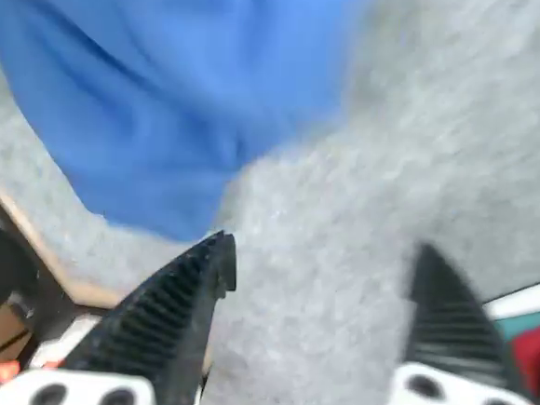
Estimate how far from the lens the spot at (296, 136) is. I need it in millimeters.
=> 205 millimeters
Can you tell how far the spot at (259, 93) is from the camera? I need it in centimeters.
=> 18.8 centimeters
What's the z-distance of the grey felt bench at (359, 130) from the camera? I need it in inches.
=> 8.0 inches
